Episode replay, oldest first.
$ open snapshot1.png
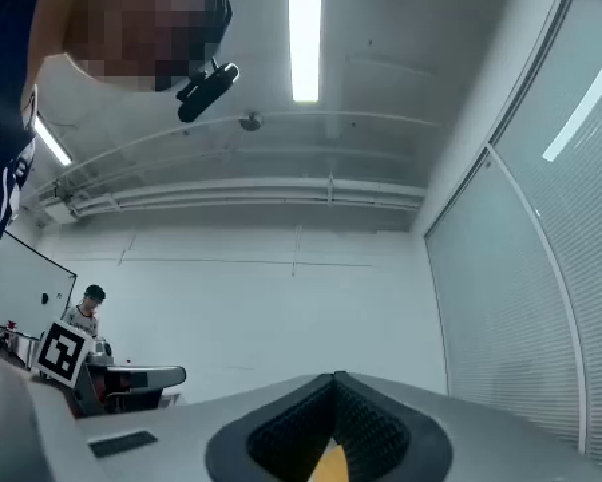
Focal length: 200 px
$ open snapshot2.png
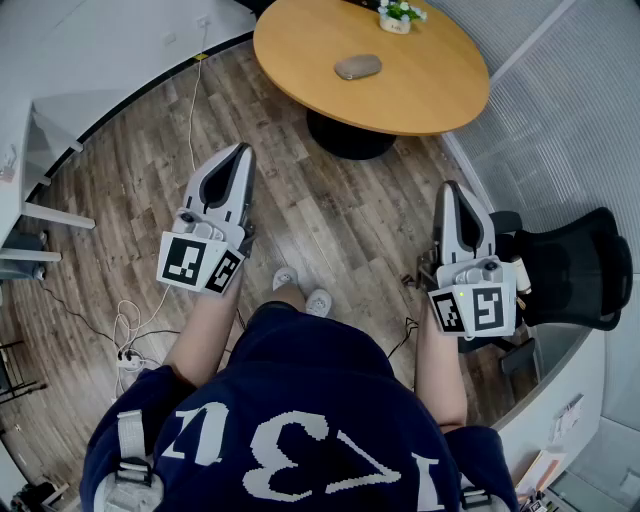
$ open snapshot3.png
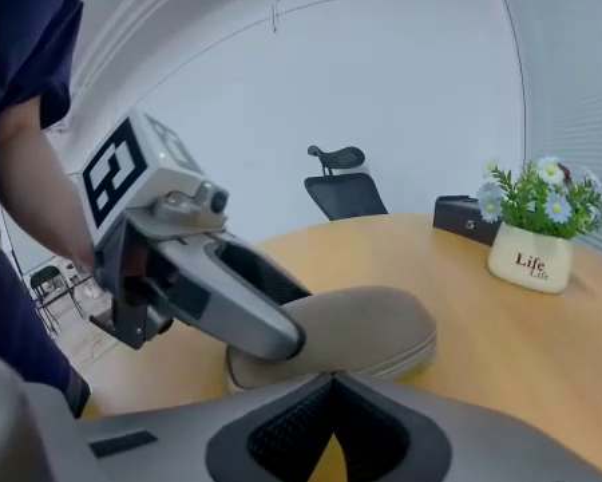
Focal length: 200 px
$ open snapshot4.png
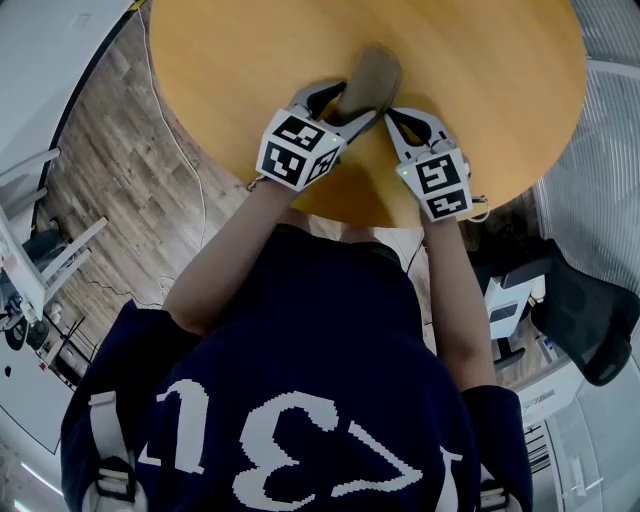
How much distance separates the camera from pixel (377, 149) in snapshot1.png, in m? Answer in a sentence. Seen from the camera, pixel (377, 149) in snapshot1.png lies at a depth of 2.3 m.
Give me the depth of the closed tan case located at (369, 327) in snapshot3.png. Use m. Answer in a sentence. The camera is separated from the closed tan case located at (369, 327) in snapshot3.png by 0.1 m.
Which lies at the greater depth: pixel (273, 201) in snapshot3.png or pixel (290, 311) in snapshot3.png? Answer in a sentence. Looking at pixel (273, 201) in snapshot3.png and pixel (290, 311) in snapshot3.png, the one further back is pixel (273, 201) in snapshot3.png.
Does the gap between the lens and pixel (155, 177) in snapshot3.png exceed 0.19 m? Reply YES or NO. NO
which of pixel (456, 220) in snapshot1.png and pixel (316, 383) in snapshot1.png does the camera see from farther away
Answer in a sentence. Out of pixel (456, 220) in snapshot1.png and pixel (316, 383) in snapshot1.png, the one further from the camera is pixel (456, 220) in snapshot1.png.
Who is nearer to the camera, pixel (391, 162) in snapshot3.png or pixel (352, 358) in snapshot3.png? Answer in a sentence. The nearer to the camera, of pixel (391, 162) in snapshot3.png and pixel (352, 358) in snapshot3.png, is pixel (352, 358) in snapshot3.png.
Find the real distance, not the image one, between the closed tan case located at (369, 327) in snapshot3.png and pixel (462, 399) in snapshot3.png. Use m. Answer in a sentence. The direct distance between the closed tan case located at (369, 327) in snapshot3.png and pixel (462, 399) in snapshot3.png works out to 0.1 m.
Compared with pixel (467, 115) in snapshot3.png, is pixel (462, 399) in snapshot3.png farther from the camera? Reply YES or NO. NO
